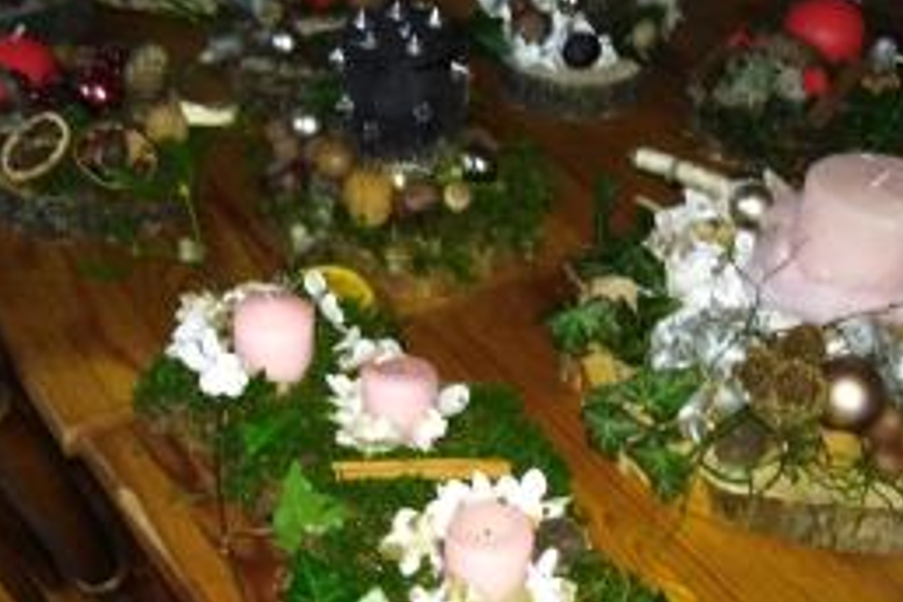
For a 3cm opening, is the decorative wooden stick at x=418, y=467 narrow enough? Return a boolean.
true
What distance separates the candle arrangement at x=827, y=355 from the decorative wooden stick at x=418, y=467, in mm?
225mm
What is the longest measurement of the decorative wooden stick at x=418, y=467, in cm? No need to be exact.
9cm
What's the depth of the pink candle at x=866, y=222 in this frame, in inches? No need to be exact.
34in
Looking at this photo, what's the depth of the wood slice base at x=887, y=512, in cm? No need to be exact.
85cm
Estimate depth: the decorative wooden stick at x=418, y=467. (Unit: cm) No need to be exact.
83cm
